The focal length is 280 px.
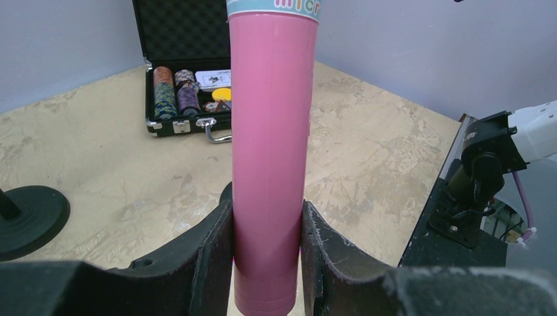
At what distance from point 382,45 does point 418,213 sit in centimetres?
45.3

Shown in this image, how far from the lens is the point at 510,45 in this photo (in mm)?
565

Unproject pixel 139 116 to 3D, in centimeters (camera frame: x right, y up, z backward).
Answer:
(-28.4, 8.7, -55.6)

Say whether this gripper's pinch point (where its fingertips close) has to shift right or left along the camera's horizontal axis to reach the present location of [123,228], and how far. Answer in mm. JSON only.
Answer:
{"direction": "left", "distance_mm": 210}

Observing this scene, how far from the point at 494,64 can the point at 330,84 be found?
0.358 m

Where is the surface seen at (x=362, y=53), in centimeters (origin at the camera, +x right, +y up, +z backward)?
(21.2, 28.5, -75.1)

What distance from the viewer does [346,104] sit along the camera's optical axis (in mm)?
671

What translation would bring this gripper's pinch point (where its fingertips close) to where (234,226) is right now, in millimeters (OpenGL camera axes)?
(-14, -5, 23)

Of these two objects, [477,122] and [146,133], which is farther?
[146,133]

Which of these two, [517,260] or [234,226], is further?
[517,260]

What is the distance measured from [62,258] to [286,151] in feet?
1.259

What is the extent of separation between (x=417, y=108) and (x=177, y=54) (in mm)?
590

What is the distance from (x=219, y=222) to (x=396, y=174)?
472mm

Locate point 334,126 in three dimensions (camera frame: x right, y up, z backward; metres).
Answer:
(0.109, 0.073, -0.604)

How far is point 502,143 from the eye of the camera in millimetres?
372

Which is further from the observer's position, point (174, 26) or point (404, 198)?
point (174, 26)

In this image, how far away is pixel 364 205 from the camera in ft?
1.505

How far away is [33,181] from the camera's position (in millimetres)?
421

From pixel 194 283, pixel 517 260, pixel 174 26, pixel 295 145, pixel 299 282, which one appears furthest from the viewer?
pixel 174 26

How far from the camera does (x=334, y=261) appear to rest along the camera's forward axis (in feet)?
0.237

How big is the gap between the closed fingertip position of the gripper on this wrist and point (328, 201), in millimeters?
322

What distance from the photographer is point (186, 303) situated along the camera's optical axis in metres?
0.068

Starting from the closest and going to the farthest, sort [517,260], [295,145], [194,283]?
[194,283] < [295,145] < [517,260]

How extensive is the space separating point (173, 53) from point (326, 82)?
0.379 metres

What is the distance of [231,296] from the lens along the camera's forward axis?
0.335m

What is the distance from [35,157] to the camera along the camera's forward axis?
45.4cm

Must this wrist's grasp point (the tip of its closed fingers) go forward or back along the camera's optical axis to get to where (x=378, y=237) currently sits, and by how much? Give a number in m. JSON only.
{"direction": "forward", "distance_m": 0.271}
